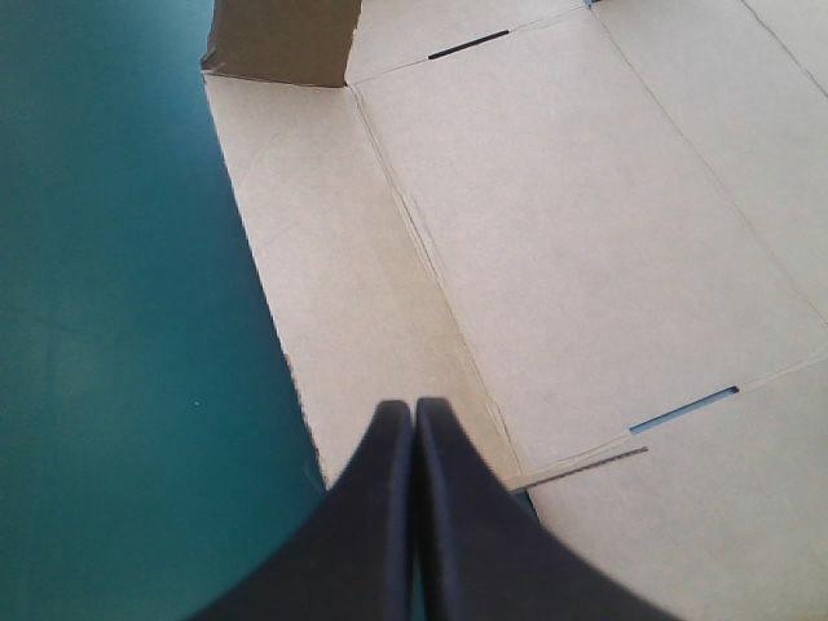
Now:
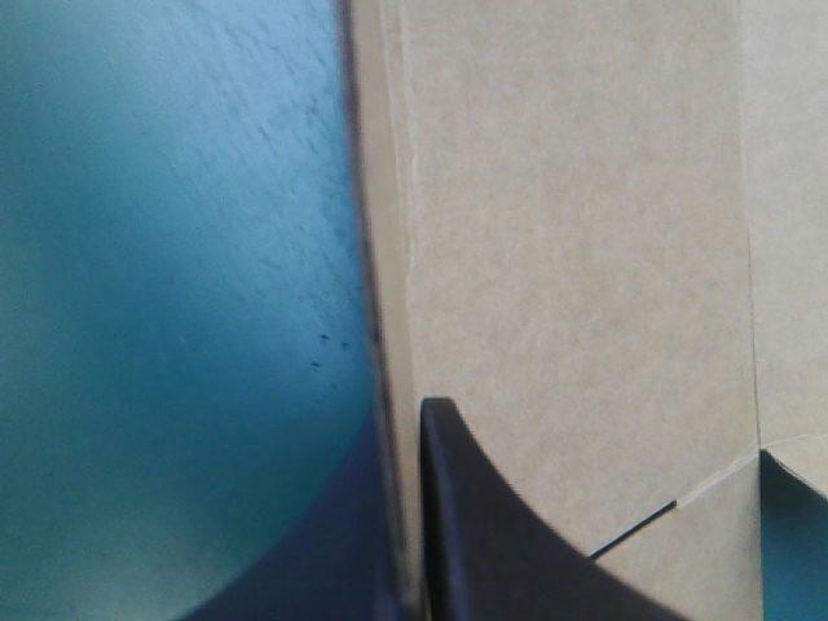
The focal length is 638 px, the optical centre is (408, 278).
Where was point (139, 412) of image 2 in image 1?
[183, 209]
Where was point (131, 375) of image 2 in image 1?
[184, 185]
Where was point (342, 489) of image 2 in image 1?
on the gripper
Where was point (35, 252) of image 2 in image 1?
[143, 103]
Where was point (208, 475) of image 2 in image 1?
[220, 259]
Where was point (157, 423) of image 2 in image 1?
[193, 219]
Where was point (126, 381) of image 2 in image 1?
[180, 188]
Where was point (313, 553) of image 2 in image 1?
on the gripper
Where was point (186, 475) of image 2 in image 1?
[205, 256]
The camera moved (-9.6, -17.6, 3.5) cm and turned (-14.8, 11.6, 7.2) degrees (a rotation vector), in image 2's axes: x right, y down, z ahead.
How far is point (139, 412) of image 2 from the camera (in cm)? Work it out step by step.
In image 1: (183, 209)
Lens distortion: small
Corrected for the turn = (183, 209) rotated by (14.8, -11.6, -7.2) degrees = (-16, 60)
Shift in y = 60 − 412 = -352 px
Pixels from centre = 60 − 278 = -218 px
Depth = (focal length × move down − pixels from centre × move ahead) ÷ shift = (638 × (-17.6) − (-218) × 3.5) ÷ (-352) = (-11228.8 − (-763)) ÷ (-352) = -10465.8 ÷ (-352) = 29.7 cm
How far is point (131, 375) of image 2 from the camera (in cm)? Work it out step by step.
In image 1: (184, 185)
Lens distortion: small
Corrected for the turn = (184, 185) rotated by (14.8, -11.6, -7.2) degrees = (-23, 30)
Shift in y = 30 − 375 = -345 px
Pixels from centre = 30 − 278 = -248 px
Depth = (focal length × move down − pixels from centre × move ahead) ÷ shift = (638 × (-17.6) − (-248) × 3.5) ÷ (-345) = (-11228.8 − (-868)) ÷ (-345) = -10360.8 ÷ (-345) = 30.0 cm
